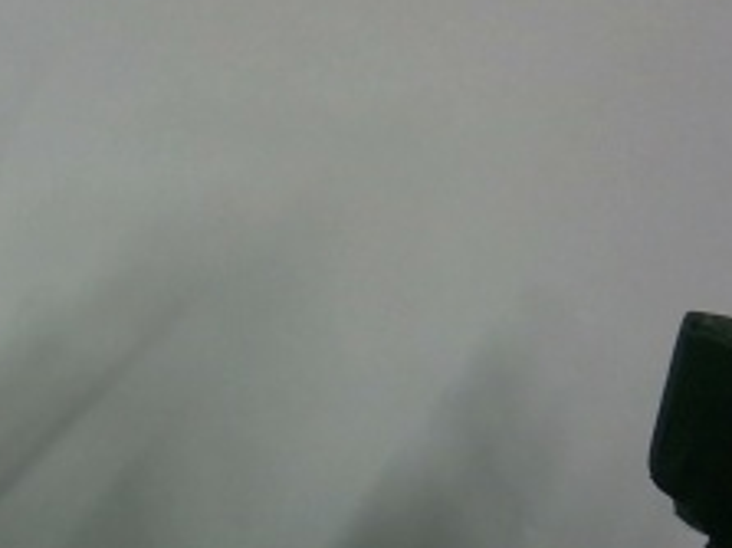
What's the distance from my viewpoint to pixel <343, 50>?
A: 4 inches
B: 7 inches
B

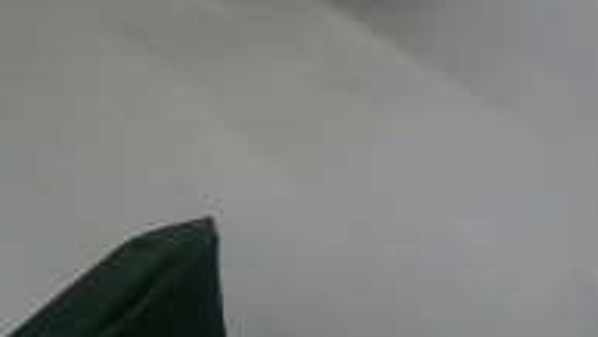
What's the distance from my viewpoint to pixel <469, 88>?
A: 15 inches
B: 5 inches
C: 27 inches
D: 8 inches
D

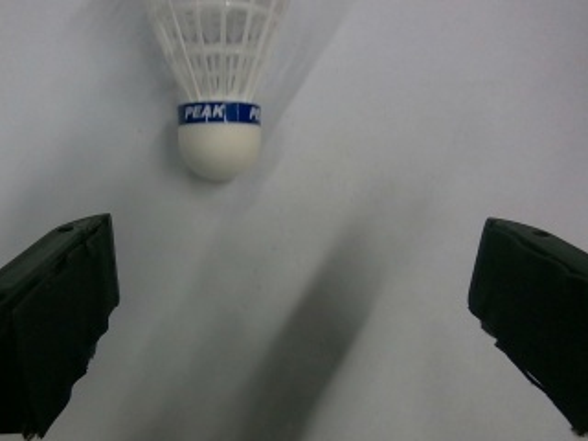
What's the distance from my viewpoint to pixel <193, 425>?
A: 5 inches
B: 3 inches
A

